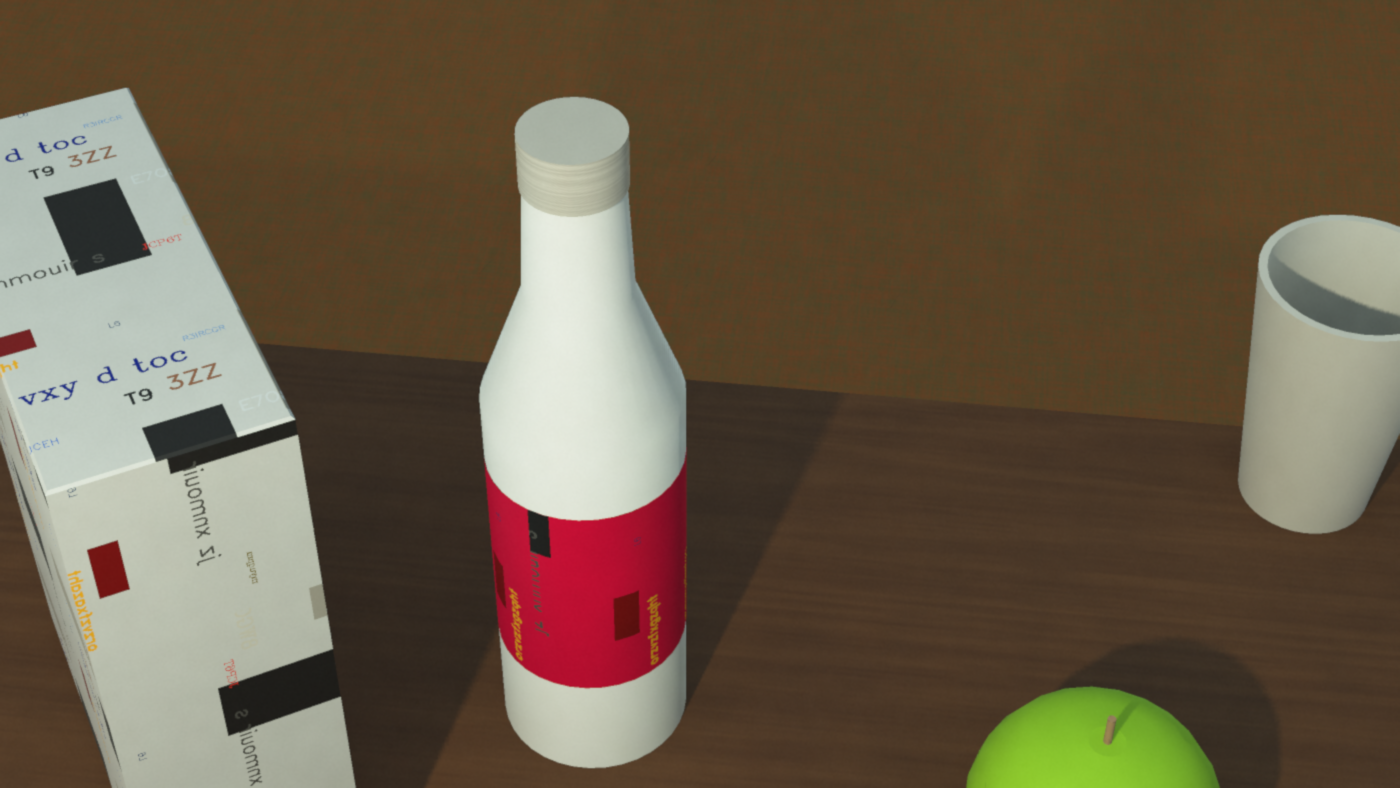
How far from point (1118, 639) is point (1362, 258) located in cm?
15.8

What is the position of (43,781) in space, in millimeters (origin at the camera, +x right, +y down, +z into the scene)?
(-210, 124, 716)

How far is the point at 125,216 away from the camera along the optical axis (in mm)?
603

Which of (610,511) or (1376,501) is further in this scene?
(1376,501)

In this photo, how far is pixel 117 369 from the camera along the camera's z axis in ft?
1.831

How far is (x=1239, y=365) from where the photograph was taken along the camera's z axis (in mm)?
2055

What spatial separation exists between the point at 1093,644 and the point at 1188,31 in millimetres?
1810

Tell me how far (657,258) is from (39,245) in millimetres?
1579

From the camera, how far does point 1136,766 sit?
0.636 m

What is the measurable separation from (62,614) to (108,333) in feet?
0.419

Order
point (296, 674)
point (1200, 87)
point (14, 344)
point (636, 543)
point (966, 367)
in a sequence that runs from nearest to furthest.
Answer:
point (14, 344) < point (296, 674) < point (636, 543) < point (966, 367) < point (1200, 87)

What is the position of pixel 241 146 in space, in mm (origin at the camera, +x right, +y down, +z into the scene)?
(-471, -254, 2294)

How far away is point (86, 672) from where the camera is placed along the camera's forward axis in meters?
0.620

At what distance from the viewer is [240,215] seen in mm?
2211

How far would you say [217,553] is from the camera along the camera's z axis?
1.847ft

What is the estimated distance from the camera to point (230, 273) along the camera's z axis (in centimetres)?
214.5

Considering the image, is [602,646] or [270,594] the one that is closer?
[270,594]
